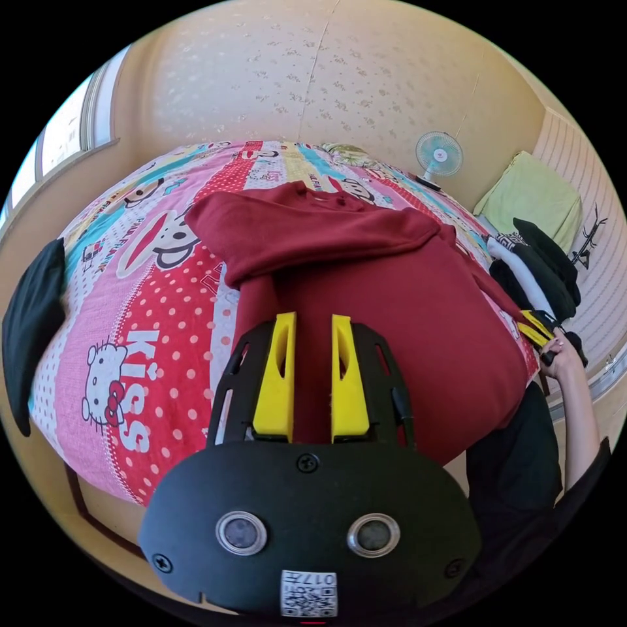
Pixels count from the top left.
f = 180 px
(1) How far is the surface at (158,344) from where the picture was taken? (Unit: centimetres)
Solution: Close to 13 centimetres.
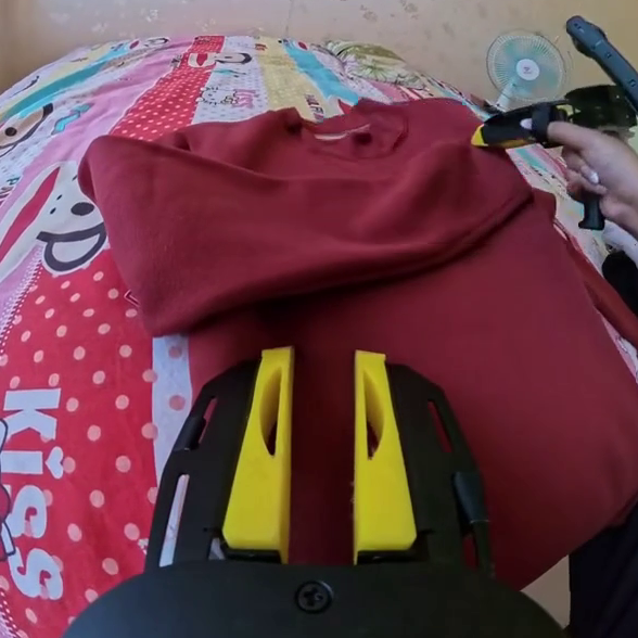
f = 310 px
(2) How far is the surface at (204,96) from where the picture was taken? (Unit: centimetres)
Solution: Close to 44 centimetres.
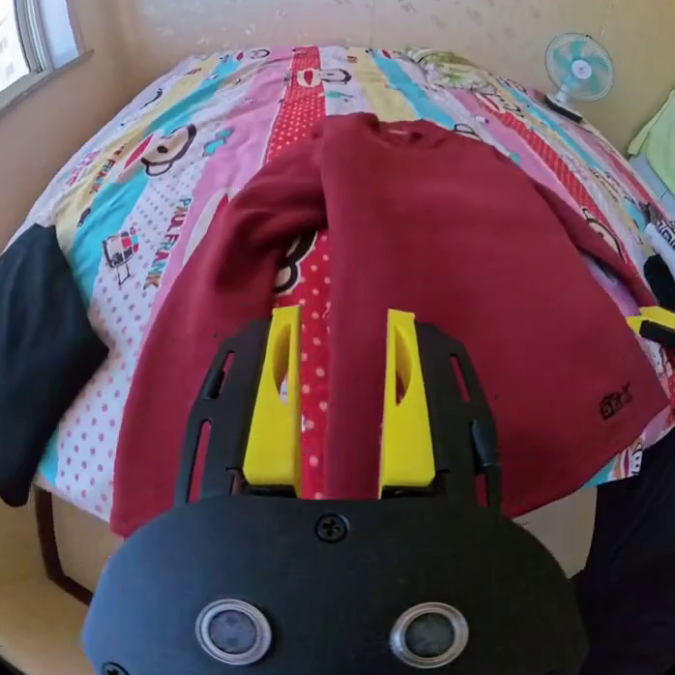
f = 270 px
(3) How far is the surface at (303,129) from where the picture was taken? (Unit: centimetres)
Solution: Close to 45 centimetres.
